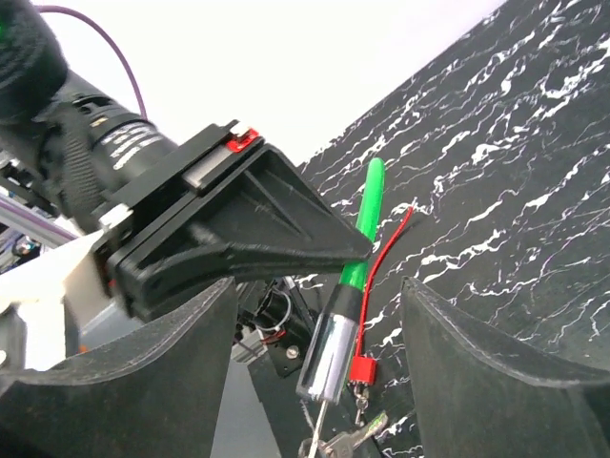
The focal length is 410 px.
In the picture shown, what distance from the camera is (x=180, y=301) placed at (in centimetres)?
20.3

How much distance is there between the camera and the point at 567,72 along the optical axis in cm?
61.4

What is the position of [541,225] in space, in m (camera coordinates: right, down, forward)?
(0.302, -0.004, 0.511)

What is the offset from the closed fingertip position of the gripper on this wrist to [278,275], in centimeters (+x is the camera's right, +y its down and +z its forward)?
(-1.8, 0.4, 7.3)

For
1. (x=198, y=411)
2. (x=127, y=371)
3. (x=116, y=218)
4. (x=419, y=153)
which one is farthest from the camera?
(x=419, y=153)

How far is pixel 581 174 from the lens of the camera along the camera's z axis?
1.701 feet

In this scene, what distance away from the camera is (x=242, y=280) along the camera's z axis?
8.60 inches

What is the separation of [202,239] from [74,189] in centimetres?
6.9

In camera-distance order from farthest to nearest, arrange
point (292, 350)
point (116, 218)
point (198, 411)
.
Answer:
point (292, 350) > point (116, 218) > point (198, 411)

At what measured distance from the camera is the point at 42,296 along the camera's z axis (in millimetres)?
162

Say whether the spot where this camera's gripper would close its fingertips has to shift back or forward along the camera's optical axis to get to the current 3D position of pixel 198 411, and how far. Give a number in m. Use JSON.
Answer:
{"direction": "back", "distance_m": 0.045}

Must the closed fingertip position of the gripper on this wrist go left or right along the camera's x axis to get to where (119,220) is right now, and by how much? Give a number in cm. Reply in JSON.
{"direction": "left", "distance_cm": 7.7}

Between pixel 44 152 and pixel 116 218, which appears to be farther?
pixel 44 152

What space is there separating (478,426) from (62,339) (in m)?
0.145

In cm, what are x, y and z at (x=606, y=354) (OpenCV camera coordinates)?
(31.0, 12.9, 40.5)

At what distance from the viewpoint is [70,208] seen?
205 millimetres

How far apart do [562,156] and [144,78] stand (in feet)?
2.089

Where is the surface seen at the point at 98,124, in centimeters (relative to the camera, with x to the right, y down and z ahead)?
(-9.9, -5.0, 20.2)

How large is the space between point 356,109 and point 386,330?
0.460 m

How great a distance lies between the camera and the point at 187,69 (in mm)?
685

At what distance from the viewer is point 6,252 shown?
1.198 metres

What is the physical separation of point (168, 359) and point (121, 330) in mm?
838

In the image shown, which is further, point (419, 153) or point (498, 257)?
point (419, 153)

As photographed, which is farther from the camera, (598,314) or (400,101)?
(400,101)

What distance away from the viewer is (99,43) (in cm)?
62.3

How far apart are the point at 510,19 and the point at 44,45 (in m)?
0.807

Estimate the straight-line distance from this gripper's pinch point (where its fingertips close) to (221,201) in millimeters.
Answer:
77
